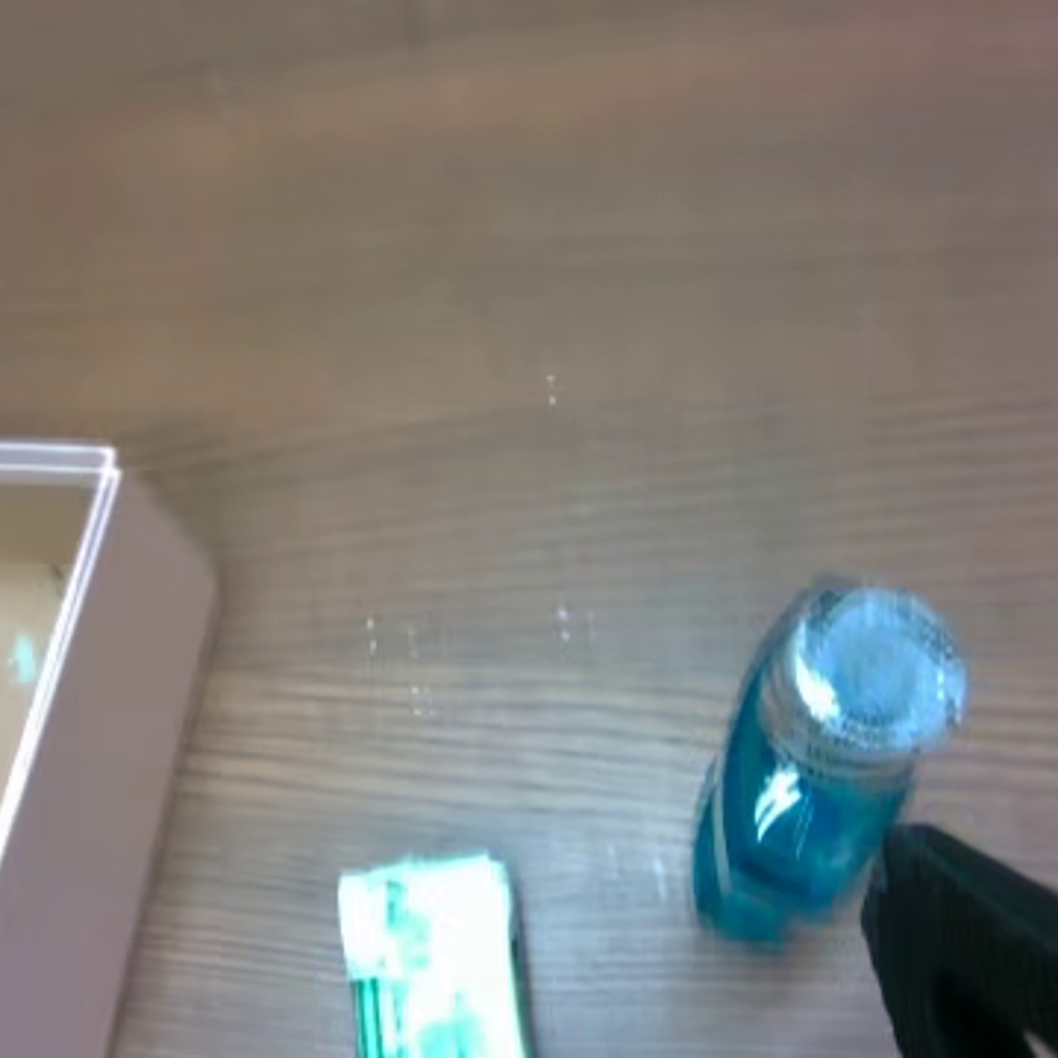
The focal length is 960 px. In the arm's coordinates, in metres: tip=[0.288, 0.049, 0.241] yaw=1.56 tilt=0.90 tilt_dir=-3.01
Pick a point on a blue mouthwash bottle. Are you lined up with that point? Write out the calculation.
Blue mouthwash bottle: pixel (856, 680)
Spot straight below the gripper: (537, 962)
Error right in the picture ≈ 0.069 m
Error up in the picture ≈ 0.041 m
Picture right, in the arm's axes = (cos(yaw), sin(yaw)) = (cos(1.56), sin(1.56)) = (0.011, 1.000)
Picture up, in the arm's axes = (-sin(yaw), cos(yaw)) = (-1.000, 0.011)
Move = error right * picture right + error up * picture up = 0.069 * (0.011, 1.000) + 0.041 * (-1.000, 0.011) = (-0.040, 0.069) m
Target = tip + move = (0.288, 0.049) + (-0.040, 0.069) = (0.248, 0.118) m
Length of the move = sqrt((-0.040)^2 + 0.069^2) = 0.080 m
Lined up (within 0.02 m)? 0.080 >= 0.02, so no
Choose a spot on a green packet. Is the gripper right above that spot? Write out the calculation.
Green packet: pixel (424, 909)
Spot straight below the gripper: (537, 962)
Error right in the picture ≈ -0.034 m
Error up in the picture ≈ 0.015 m
Picture right, in the arm's axes = (cos(yaw), sin(yaw)) = (cos(1.56), sin(1.56)) = (0.011, 1.000)
Picture up, in the arm's axes = (-sin(yaw), cos(yaw)) = (-1.000, 0.011)
Move = error right * picture right + error up * picture up = -0.034 * (0.011, 1.000) + 0.015 * (-1.000, 0.011) = (-0.015, -0.034) m
Target = tip + move = (0.288, 0.049) + (-0.015, -0.034) = (0.273, 0.015) m
Length of the move = sqrt((-0.015)^2 + (-0.034)^2) = 0.037 m
Lined up (within 0.02 m)? 0.037 >= 0.02, so no
